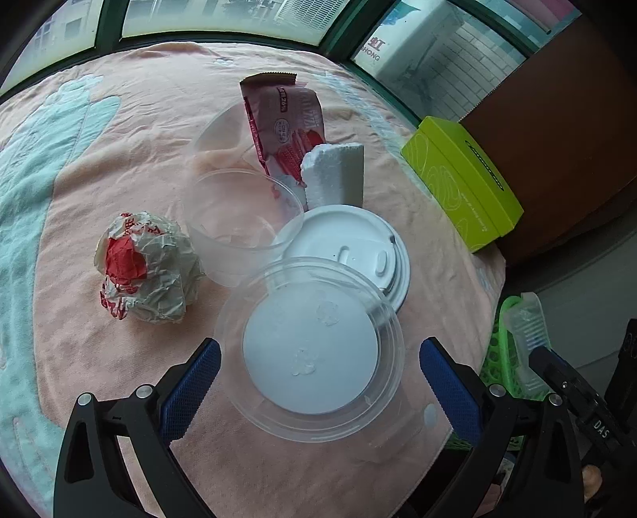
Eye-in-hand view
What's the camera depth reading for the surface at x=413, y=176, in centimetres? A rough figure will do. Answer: 34 cm
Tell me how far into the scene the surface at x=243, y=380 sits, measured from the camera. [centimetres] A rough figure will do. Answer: 12 cm
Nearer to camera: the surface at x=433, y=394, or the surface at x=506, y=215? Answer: The surface at x=433, y=394
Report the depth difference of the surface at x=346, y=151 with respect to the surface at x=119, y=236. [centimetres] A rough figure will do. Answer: 8 cm
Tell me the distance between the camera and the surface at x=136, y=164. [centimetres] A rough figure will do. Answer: 15 cm
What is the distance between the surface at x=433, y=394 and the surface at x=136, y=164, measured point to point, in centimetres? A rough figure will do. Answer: 32 cm
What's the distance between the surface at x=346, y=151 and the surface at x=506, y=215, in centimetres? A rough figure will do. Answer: 26 cm
